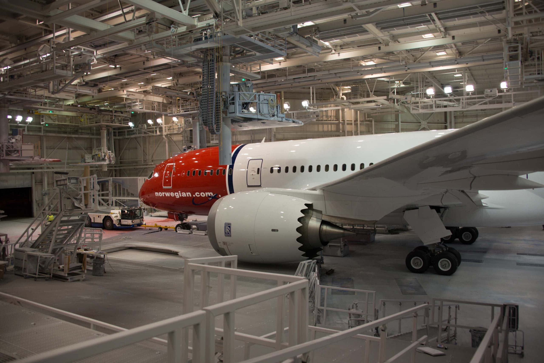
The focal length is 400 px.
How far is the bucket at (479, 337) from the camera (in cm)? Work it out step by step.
Edge pixels: (477, 326), (477, 347)
True span ≈ 31.1 cm
Span in pixels = 347 − 326 = 21 px
Depth = focal length × true span ÷ span in pixels = 400 × 31.1 ÷ 21 = 592.4 cm
